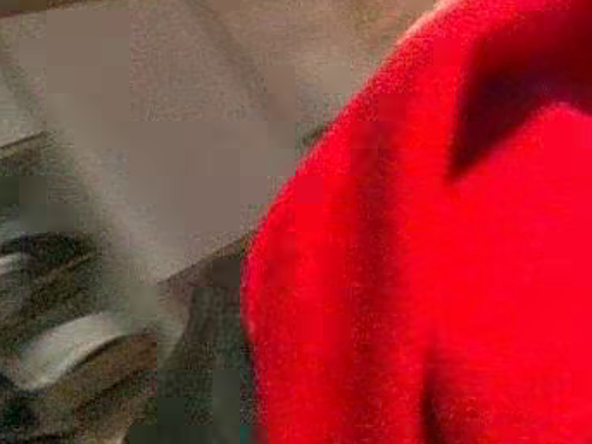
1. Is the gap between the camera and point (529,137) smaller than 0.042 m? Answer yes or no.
No
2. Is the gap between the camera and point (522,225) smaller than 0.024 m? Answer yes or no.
No
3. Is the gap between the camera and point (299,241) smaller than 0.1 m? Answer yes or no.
Yes
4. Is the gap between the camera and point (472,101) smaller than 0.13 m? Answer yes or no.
Yes
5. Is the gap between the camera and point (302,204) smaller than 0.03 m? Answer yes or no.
No
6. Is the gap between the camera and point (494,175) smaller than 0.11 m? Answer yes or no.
Yes
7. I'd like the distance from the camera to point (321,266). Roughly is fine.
0.06 m
